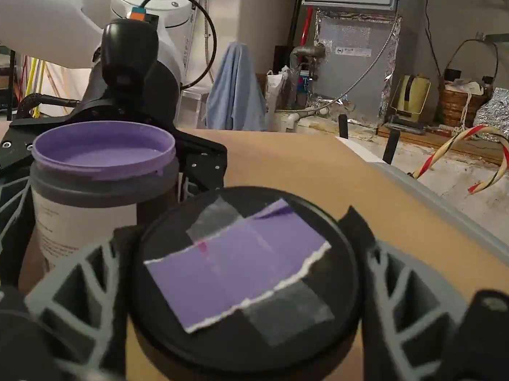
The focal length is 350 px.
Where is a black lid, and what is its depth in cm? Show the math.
Location: (245, 292)
Edge pixels: (130, 294), (361, 294)
Size in the image = 361 - 130 = 231 px
Actual size ≈ 6.1 cm
Depth = focal length × actual size / size in the image = 350 × 6.1 / 231 = 9.2 cm
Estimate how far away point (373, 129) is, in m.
1.350
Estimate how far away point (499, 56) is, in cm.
144.7
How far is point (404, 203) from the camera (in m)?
0.307
